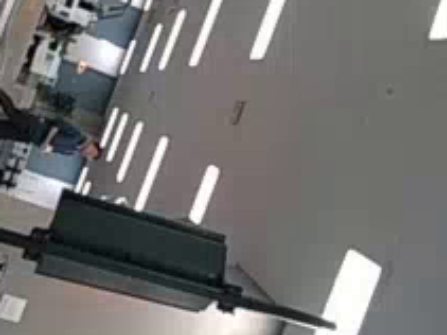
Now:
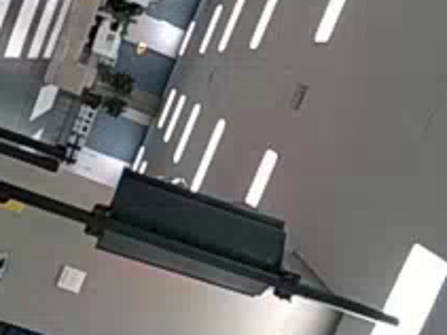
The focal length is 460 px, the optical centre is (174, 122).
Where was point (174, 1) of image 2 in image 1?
[114, 20]
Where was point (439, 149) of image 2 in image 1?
[367, 158]
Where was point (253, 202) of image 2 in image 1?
[196, 219]
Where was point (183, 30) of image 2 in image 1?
[123, 49]
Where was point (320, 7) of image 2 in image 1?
[255, 26]
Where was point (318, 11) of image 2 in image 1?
[253, 29]
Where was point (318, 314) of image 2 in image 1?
[262, 326]
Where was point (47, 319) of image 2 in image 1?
out of view
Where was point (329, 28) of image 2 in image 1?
[263, 45]
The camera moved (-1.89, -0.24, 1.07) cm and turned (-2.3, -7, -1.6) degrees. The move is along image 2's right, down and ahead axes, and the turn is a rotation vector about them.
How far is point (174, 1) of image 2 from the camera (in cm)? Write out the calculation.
Match in image 1: (114, 20)
Lens distortion: small
Without the rotation = (114, 20) rotated by (2.3, 7, 1.6) degrees = (173, 0)
Shift in x = 173 - 174 = -1 px, too small to triangulate
Depth ≈ 978.2 cm
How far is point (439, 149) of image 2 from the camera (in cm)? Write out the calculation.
Match in image 1: (367, 158)
Lens distortion: small
Without the rotation = (367, 158) rotated by (2.3, 7, 1.6) degrees = (435, 148)
Shift in x = 435 - 439 = -4 px, too small to triangulate
Depth ≈ 240.5 cm
